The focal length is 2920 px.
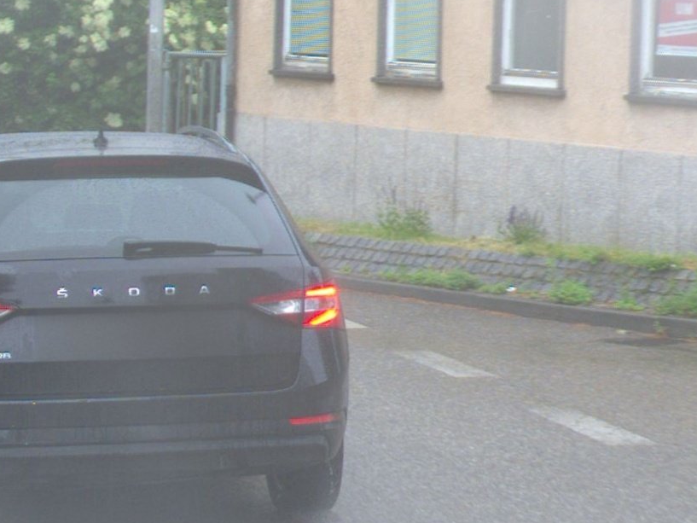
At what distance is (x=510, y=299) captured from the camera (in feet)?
66.7

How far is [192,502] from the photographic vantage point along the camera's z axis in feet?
32.7

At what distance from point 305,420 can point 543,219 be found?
524 inches

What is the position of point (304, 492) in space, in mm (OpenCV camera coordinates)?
(-144, 768, 9830)

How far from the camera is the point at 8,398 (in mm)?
9639

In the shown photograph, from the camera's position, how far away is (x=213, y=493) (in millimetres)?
9884

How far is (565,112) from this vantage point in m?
25.5

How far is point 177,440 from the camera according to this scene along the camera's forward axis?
9.73 m

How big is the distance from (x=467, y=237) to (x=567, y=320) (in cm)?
322

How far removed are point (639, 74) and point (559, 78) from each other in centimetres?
108

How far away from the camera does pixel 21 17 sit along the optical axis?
3753 cm

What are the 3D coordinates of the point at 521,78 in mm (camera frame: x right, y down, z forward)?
(1539, -1618, 26016)

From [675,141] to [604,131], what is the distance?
0.87 meters

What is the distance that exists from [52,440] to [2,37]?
92.0 feet

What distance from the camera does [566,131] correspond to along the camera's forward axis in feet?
83.8

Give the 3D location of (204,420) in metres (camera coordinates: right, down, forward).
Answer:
(-0.48, 0.53, 9.85)

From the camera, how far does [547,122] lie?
25.8m
